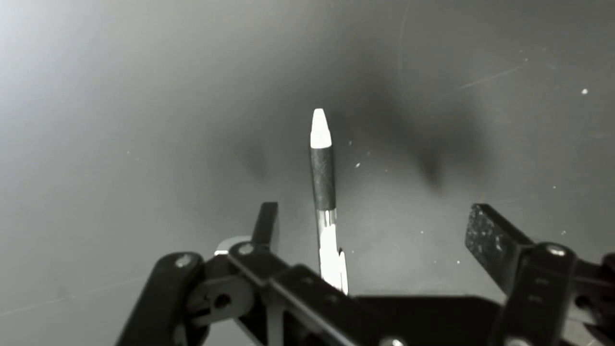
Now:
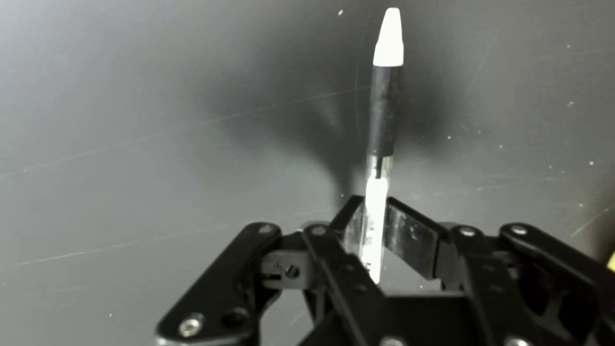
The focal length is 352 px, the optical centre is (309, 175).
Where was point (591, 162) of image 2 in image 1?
hidden
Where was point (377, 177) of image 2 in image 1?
moved
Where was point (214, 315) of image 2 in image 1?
on the gripper
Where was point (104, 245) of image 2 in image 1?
out of view
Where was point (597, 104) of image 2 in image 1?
[588, 233]
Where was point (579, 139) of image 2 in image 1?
hidden
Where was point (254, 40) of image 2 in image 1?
[285, 187]
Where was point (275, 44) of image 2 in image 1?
[302, 190]
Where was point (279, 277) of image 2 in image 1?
on the gripper
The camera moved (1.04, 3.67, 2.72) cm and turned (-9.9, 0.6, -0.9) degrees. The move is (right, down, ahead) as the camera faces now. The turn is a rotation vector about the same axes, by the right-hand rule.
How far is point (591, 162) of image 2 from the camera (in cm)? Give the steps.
In image 1: hidden, so can't triangulate
Estimated depth ~ 19.3 cm
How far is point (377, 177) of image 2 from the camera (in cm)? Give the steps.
In image 1: it moved, so can't triangulate
Estimated depth ~ 15.3 cm
